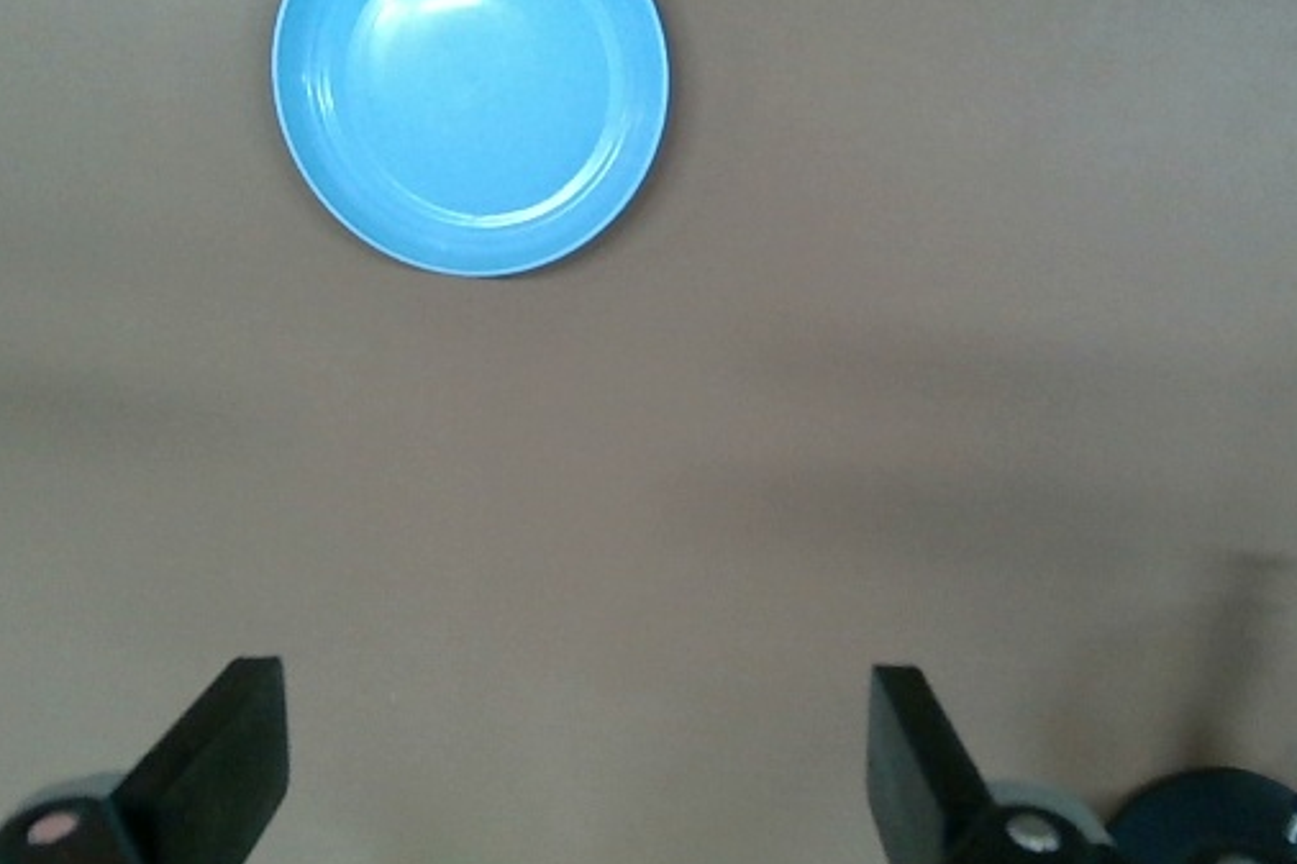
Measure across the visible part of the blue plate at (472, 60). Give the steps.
Physical span: about 19.9 cm
Edges: (272, 74), (667, 74)
Span in the image = 667 - 272 = 395 px
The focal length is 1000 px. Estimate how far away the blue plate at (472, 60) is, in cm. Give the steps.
Depth = focal length * physical span / span in the image = 1000 * 19.9 / 395 = 50.4 cm
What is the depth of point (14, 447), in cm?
56.1
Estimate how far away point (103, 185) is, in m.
0.529
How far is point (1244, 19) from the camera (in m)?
0.520
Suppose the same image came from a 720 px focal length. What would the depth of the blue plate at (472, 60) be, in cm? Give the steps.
Depth = focal length * physical span / span in the image = 720 * 19.9 / 395 = 36.3 cm
